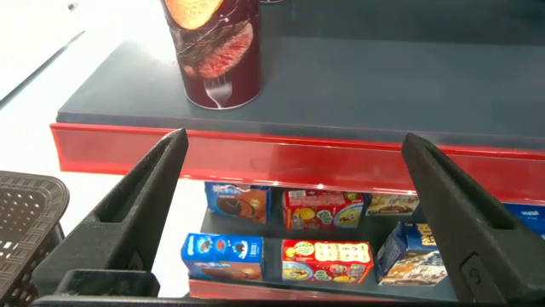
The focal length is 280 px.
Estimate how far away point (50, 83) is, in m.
1.84
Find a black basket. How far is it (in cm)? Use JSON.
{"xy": [32, 193], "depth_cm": 25.2}
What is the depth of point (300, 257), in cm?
48.5
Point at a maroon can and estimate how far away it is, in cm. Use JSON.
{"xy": [215, 25], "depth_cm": 17.9}
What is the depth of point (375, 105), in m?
0.23
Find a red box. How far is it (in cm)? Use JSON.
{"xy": [317, 260], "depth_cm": 48.2}
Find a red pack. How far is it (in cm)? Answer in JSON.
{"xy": [318, 209], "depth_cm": 56.3}
